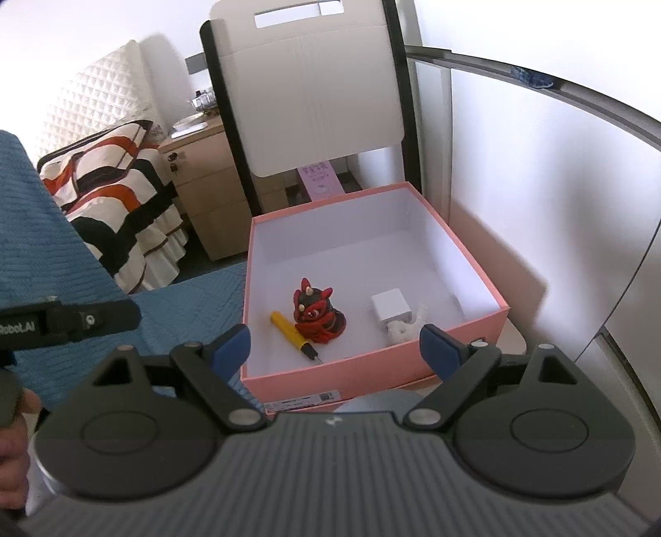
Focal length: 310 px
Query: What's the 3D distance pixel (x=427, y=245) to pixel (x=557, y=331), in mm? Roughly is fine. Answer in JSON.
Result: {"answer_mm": 276}
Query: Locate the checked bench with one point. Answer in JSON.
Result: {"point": null}
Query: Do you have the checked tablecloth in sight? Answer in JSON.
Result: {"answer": false}
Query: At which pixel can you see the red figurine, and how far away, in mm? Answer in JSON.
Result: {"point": [316, 316], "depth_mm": 409}
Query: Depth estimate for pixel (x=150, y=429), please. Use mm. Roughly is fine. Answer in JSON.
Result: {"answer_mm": 46}
